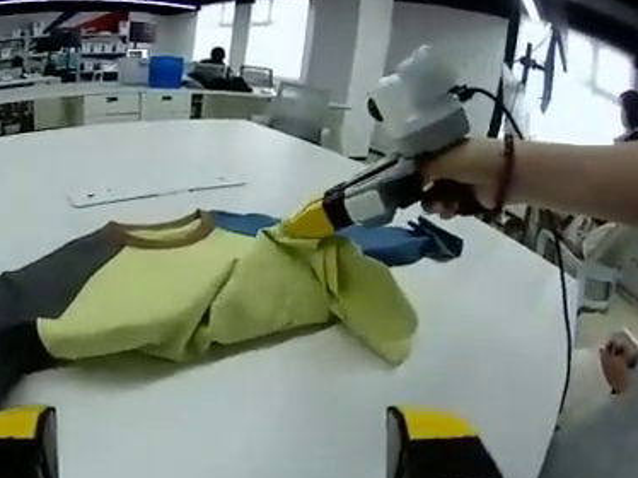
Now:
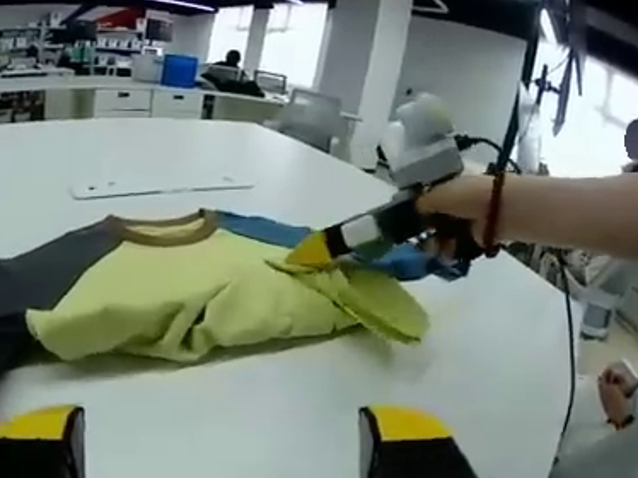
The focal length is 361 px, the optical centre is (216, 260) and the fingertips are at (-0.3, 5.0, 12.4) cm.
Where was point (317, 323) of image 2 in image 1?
[316, 314]
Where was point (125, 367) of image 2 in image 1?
[133, 369]
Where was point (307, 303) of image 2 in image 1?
[307, 294]
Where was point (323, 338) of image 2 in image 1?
[321, 327]
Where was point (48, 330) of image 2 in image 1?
[58, 337]
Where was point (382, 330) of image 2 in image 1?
[380, 317]
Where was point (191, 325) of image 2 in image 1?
[197, 324]
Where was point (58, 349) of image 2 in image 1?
[68, 354]
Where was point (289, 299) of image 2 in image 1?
[288, 292]
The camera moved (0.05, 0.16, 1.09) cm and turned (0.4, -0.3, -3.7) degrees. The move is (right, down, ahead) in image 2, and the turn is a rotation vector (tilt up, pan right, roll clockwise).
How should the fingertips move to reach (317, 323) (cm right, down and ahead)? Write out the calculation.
In image 1: (316, 314)
Lens distortion: small
With the camera's turn undone = (316, 314) rotated by (-0.4, 0.3, 3.7) degrees = (314, 323)
Parallax in x = 314 − 317 = -3 px, too small to triangulate
Depth by eye ≈ 28.5 cm
Right of the camera ≈ 8.3 cm
Down from the camera ≈ 5.2 cm
From the fingertips = (right, down, depth) − fingertips = (8.3, 5.2, 28.5) − (-0.3, 5.0, 12.4) = (8.6, 0.2, 16.1) cm
Is that point where the fingertips would close? no
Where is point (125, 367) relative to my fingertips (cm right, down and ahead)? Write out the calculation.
In image 1: (133, 369)
Lens distortion: small
With the camera's turn undone = (133, 369) rotated by (-0.4, 0.3, 3.7) degrees = (128, 366)
Parallax in x = 128 − 125 = 3 px, too small to triangulate
Depth by eye ≈ 23.0 cm
Right of the camera ≈ -6.1 cm
Down from the camera ≈ 7.2 cm
From the fingertips = (right, down, depth) − fingertips = (-6.1, 7.2, 23.0) − (-0.3, 5.0, 12.4) = (-5.8, 2.2, 10.6) cm
Is that point where the fingertips would close? no
